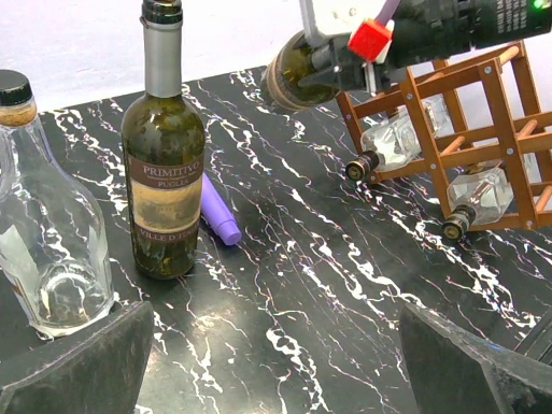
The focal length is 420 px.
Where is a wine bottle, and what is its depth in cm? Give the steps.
Location: (164, 133)
Endpoints: (123, 139), (204, 139)
Span in pixels = 204 - 123 = 81 px
Actual span ~ 7.0 cm
Distance = focal length * actual span / span in pixels = 420 * 7.0 / 81 = 36.3 cm
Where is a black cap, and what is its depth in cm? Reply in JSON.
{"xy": [3, 88], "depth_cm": 25.6}
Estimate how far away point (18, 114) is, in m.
0.270
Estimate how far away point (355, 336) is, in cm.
49.8
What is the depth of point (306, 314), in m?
0.504
